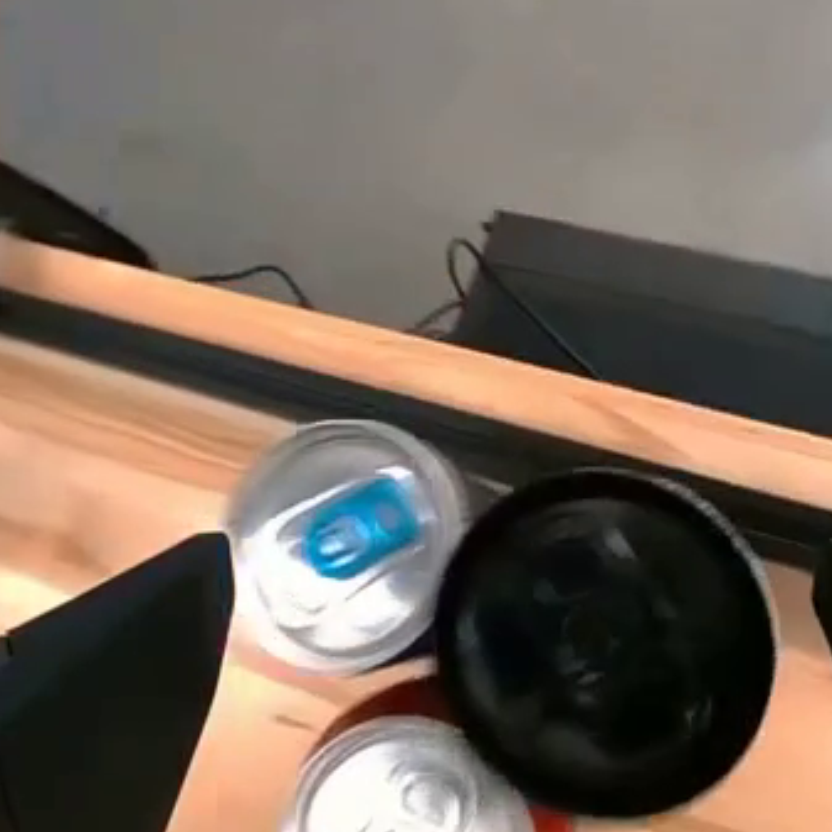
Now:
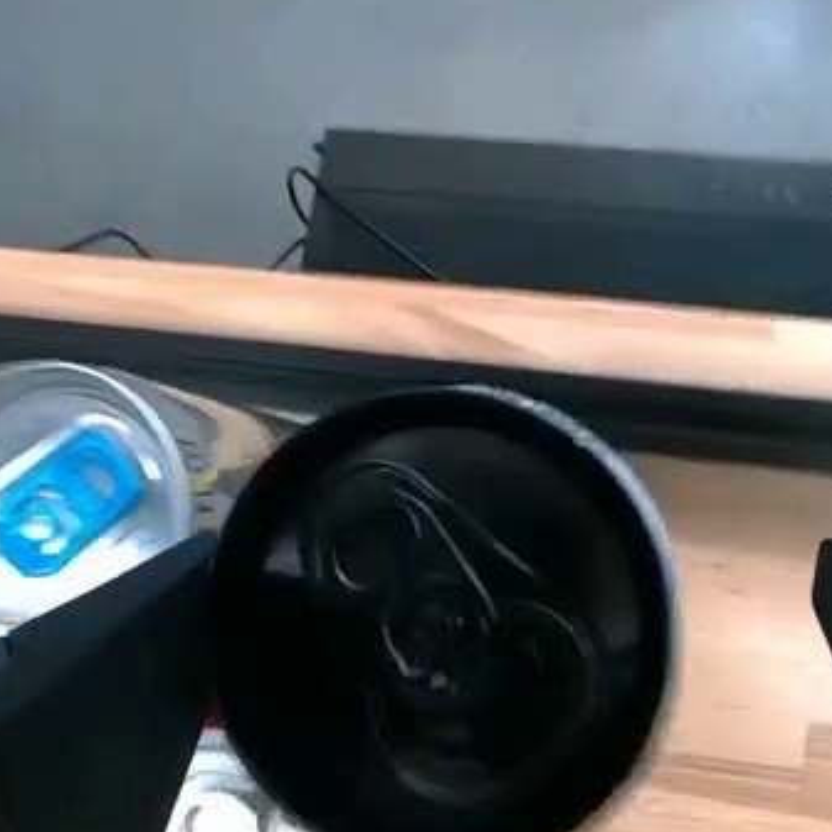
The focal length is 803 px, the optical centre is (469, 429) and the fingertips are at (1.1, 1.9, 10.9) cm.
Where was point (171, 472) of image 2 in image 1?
[444, 516]
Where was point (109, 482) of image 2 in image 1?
[396, 517]
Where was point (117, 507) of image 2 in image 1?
[400, 536]
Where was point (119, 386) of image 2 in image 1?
[410, 447]
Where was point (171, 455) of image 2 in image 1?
[446, 504]
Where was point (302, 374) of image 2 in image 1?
[481, 439]
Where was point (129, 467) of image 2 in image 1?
[413, 509]
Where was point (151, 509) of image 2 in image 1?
[425, 541]
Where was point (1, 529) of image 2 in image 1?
[305, 540]
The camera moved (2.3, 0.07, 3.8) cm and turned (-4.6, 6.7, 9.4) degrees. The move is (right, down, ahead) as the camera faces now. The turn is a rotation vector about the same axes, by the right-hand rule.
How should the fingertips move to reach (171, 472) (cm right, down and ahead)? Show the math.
Match in image 1: (444, 516)
Lens distortion: small
With the camera's turn undone = (444, 516) rotated by (4.6, -6.7, -9.4) degrees = (359, 463)
Parallax in x = 359 - 171 = 188 px
Pixels from centre = 359 - 469 = -110 px
Depth = (focal length * move right - pixels from centre * move ahead) / parallax = (803 * 2.3 - (-110) * 3.8) / 188 = (1846.9 - (-418)) / 188 = 2264.9 / 188 = 12.0 cm
Right of the camera = (x - centre x) * depth / focal length = (171 - 469) * 12.0 / 803 = -4.5 cm
Down from the camera = (y - centre y) * depth / focal length = (472 - 429) * 12.0 / 803 = 0.6 cm
Offset = (right, down, depth) - fingertips = (-4.5, 0.6, 12.0) - (1.1, 1.9, 10.9) = (-5.6, -1.3, 1.1) cm
Would closing now pinch that exact spot? no
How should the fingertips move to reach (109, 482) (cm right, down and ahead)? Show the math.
Match in image 1: (396, 517)
Lens distortion: small
With the camera's turn undone = (396, 517) rotated by (4.6, -6.7, -9.4) degrees = (311, 472)
Parallax in x = 311 - 109 = 202 px
Pixels from centre = 311 - 469 = -158 px
Depth = (focal length * move right - pixels from centre * move ahead) / parallax = (803 * 2.3 - (-158) * 3.8) / 202 = (1846.9 - (-600.4)) / 202 = 2447.3 / 202 = 12.1 cm
Right of the camera = (x - centre x) * depth / focal length = (109 - 469) * 12.1 / 803 = -5.4 cm
Down from the camera = (y - centre y) * depth / focal length = (482 - 429) * 12.1 / 803 = 0.8 cm
Offset = (right, down, depth) - fingertips = (-5.4, 0.8, 12.1) - (1.1, 1.9, 10.9) = (-6.5, -1.1, 1.2) cm
Would closing now pinch that exact spot? no
